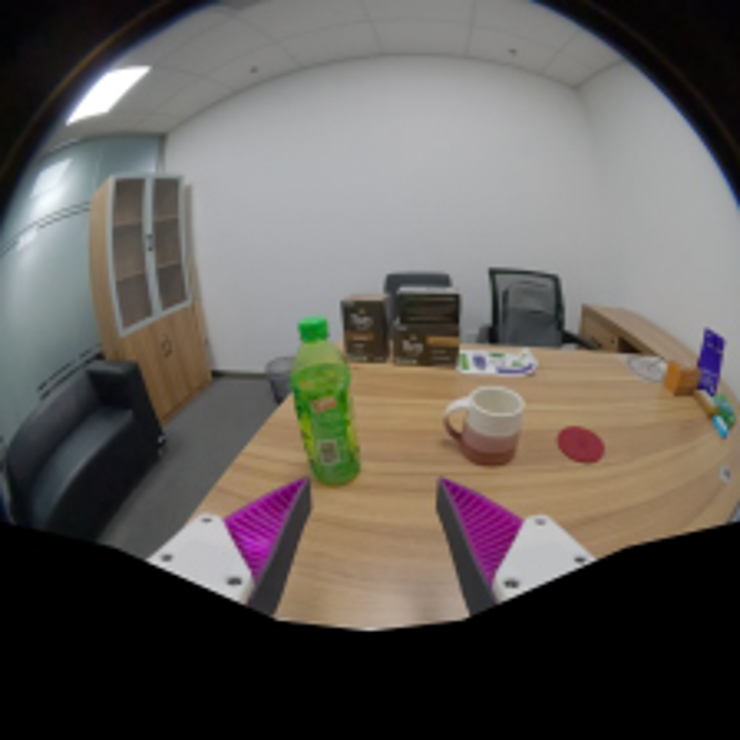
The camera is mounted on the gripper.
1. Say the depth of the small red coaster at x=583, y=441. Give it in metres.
0.343 metres.
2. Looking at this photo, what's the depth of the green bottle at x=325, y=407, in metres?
0.279 metres.
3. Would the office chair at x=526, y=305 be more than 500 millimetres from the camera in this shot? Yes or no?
Yes.
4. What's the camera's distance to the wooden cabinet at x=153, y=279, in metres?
1.590 metres.
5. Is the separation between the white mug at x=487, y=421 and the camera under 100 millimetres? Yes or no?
No.
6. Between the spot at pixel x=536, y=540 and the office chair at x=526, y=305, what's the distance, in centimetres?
134.4 centimetres.
